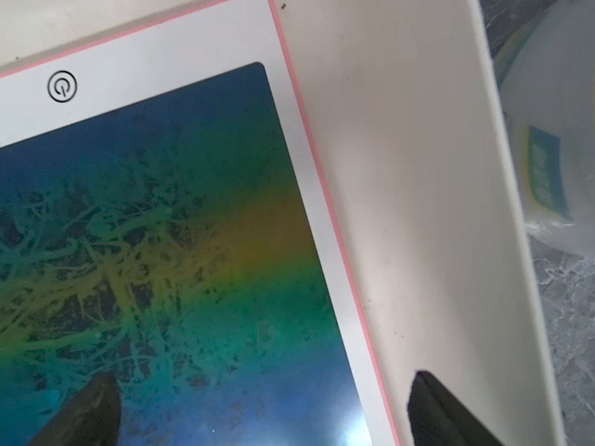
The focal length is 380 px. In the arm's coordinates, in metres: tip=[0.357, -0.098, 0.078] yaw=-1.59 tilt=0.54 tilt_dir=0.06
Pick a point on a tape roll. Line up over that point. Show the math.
Tape roll: pixel (589, 212)
Spot straight below the gripper: (274, 330)
Offset right in the image ≈ 0.105 m
Offset up in the image ≈ 0.047 m
Image right, in the arm's axes = (cos(yaw), sin(yaw)) = (cos(-1.59), sin(-1.59)) = (-0.019, -1.000)
Image up, in the arm's axes = (-sin(yaw), cos(yaw)) = (1.000, -0.019)
Move = offset right × image right + offset up × image up = 0.105 × (-0.019, -1.000) + 0.047 × (1.000, -0.019) = (0.045, -0.106) m
New position = tip + move = (0.357, -0.098) + (0.045, -0.106) = (0.402, -0.204) m
Distance to move = √(0.045² + (-0.106)²) = 0.115 m
Already lined up (within 0.02 m)? 0.115 ≥ 0.02, so no
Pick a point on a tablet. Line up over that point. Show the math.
Tablet: pixel (108, 228)
Spot straight below the gripper: (274, 330)
Offset right in the image ≈ -0.071 m
Offset up in the image ≈ 0.040 m
Image right, in the arm's axes = (cos(yaw), sin(yaw)) = (cos(-1.59), sin(-1.59)) = (-0.019, -1.000)
Image up, in the arm's axes = (-sin(yaw), cos(yaw)) = (1.000, -0.019)
Move = offset right × image right + offset up × image up = -0.071 × (-0.019, -1.000) + 0.040 × (1.000, -0.019) = (0.041, 0.070) m
New position = tip + move = (0.357, -0.098) + (0.041, 0.070) = (0.398, -0.028) m
Distance to move = √(0.041² + 0.070²) = 0.081 m
Already lined up (within 0.02 m)? 0.081 ≥ 0.02, so no
